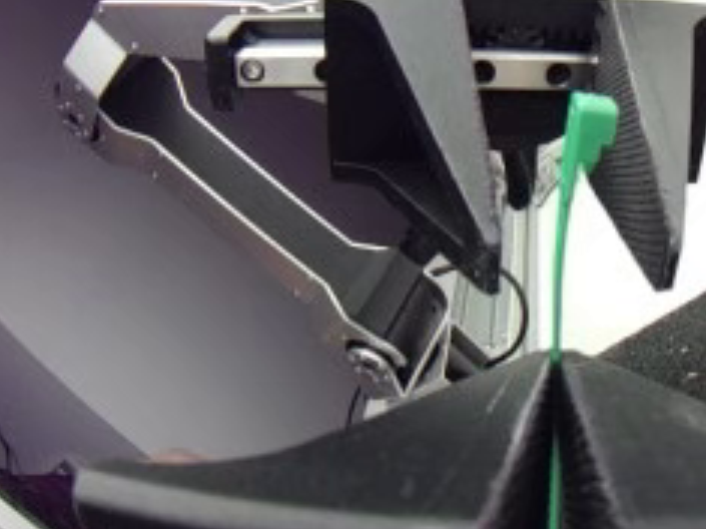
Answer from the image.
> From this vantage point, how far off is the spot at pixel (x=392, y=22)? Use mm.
around 138 millimeters
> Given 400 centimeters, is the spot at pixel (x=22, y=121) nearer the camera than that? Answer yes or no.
yes
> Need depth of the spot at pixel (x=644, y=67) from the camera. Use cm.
around 12.8 centimeters
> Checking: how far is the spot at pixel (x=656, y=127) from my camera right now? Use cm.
around 11.9 centimeters
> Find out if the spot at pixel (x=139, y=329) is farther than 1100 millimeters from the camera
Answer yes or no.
yes
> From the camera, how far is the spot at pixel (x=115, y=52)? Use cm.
around 39.7 centimeters
